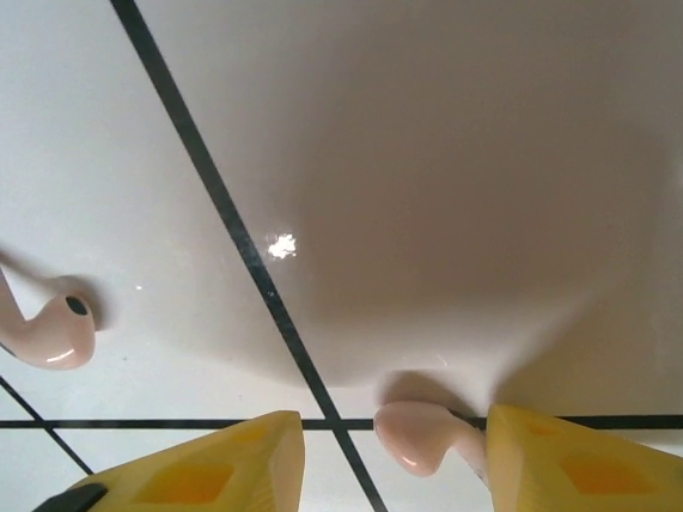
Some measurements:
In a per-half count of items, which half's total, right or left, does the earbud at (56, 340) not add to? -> Right
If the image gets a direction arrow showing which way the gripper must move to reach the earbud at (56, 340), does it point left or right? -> Left
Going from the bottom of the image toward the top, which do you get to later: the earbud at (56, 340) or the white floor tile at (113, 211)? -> The white floor tile
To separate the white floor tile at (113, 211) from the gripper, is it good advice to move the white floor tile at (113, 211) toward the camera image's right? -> No
